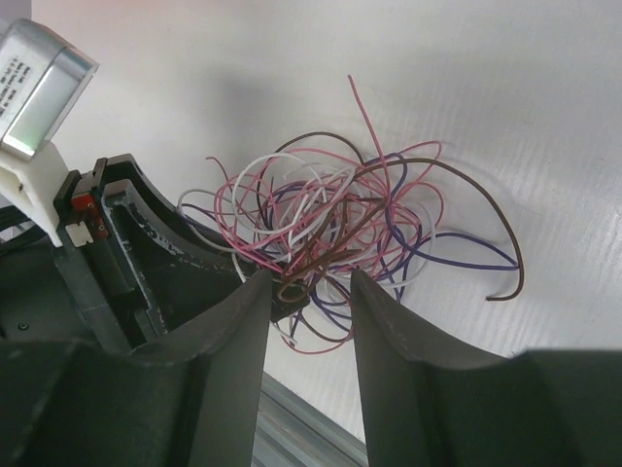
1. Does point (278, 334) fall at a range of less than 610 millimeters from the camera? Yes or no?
Yes
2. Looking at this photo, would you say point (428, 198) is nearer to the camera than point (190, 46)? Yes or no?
Yes
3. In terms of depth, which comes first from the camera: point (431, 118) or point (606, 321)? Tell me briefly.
The nearer to the camera, of point (431, 118) and point (606, 321), is point (606, 321).
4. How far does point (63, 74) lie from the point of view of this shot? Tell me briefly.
The camera sees point (63, 74) at a depth of 132 millimeters.
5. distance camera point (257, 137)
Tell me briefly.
The distance from the camera to point (257, 137) is 263 millimeters.
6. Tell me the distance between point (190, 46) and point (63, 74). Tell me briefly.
The distance from point (190, 46) to point (63, 74) is 181 millimeters.
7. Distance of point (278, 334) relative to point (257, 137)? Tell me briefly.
The distance separating point (257, 137) and point (278, 334) is roughly 140 millimeters.
